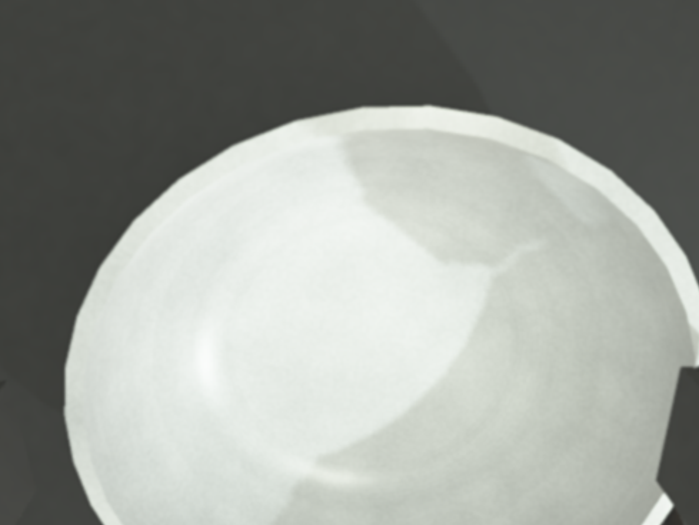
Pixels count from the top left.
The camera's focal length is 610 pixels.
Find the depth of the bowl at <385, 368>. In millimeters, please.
135 mm.
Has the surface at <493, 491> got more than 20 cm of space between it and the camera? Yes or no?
No.
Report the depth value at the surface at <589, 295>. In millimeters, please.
120 mm.
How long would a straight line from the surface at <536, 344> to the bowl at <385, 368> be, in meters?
0.032 m.
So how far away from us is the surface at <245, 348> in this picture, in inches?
5.2 in.
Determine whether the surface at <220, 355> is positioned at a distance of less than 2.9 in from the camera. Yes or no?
No.
